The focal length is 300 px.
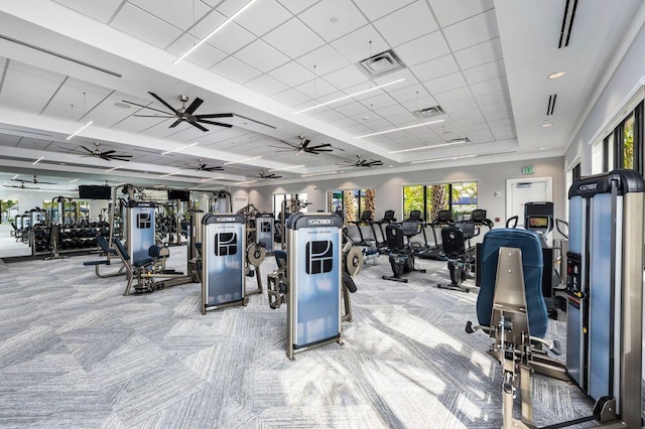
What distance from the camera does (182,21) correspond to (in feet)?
11.8

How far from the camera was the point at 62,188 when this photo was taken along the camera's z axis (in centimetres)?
1399

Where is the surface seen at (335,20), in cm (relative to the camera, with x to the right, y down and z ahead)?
(15, -233, 359)

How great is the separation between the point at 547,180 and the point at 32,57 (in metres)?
12.1

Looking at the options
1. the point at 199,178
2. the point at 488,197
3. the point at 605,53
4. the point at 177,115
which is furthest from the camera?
the point at 199,178

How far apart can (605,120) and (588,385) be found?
3.79 m

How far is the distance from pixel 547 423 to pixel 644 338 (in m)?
1.61

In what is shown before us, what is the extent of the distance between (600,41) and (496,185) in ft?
24.2

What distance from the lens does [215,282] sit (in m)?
4.38

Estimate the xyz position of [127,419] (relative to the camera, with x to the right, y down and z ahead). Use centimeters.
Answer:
(-135, 142, 207)

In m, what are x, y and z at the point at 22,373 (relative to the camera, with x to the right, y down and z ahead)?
(-2.69, 1.42, 2.68)

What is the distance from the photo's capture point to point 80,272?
7.25m

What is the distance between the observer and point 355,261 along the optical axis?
3.58 meters

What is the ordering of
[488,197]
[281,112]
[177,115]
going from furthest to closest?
[488,197] → [281,112] → [177,115]

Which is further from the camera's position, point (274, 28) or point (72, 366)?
point (274, 28)

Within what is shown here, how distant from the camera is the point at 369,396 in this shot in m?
2.33

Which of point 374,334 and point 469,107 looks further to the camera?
point 469,107

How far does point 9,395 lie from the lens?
2.35 metres

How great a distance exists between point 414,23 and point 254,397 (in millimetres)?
4308

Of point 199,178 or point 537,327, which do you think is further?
point 199,178

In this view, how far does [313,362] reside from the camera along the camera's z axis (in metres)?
2.86

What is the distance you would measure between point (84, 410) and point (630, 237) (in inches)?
151

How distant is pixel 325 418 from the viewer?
2.08 m
